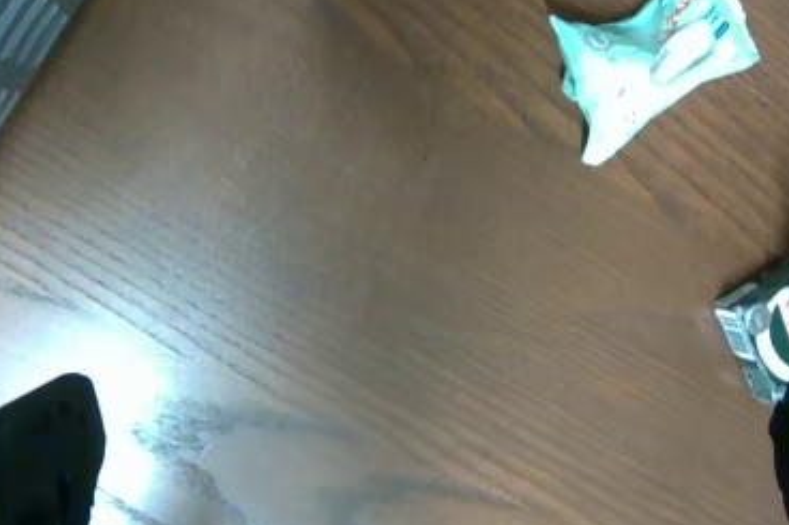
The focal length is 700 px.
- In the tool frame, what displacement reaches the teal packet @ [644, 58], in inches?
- 4.2 inches to the right; 1.3 inches down; 10.7 inches forward
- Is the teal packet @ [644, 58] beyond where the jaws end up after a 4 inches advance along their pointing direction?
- Yep
